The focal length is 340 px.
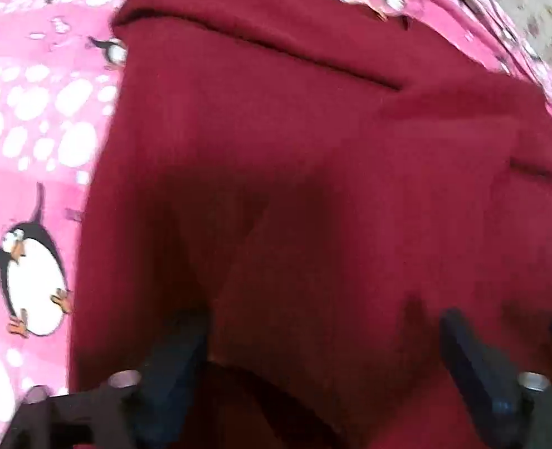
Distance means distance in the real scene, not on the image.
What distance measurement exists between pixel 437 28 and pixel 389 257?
35.5 centimetres

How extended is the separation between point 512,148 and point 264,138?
17.0 centimetres

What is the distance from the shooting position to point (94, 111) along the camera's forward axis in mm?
146

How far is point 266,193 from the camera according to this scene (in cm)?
14.2

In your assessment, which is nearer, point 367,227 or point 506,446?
point 506,446

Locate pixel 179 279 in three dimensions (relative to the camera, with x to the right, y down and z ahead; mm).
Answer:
(-36, 20, 121)

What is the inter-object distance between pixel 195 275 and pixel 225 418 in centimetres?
5.2

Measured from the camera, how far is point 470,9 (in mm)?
329

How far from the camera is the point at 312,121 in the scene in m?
0.169

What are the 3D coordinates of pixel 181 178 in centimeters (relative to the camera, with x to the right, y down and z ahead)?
(-3.9, -1.9, 13.5)

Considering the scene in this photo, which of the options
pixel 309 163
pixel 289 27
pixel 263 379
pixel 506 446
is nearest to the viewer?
pixel 506 446

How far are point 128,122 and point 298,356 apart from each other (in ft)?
0.399

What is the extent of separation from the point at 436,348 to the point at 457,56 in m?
0.316

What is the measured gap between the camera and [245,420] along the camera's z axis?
0.335 feet

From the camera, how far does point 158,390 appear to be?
0.231 feet

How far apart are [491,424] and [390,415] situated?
6.3 centimetres

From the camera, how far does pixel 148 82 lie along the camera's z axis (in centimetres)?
15.1

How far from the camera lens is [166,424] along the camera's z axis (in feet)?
0.215

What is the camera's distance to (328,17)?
0.727 feet

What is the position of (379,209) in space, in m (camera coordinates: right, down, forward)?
(0.046, -0.007, 0.150)

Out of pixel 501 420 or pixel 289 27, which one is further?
pixel 289 27

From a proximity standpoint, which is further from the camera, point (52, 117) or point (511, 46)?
point (511, 46)

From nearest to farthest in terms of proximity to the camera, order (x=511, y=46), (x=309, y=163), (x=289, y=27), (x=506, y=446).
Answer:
(x=506, y=446) → (x=309, y=163) → (x=289, y=27) → (x=511, y=46)
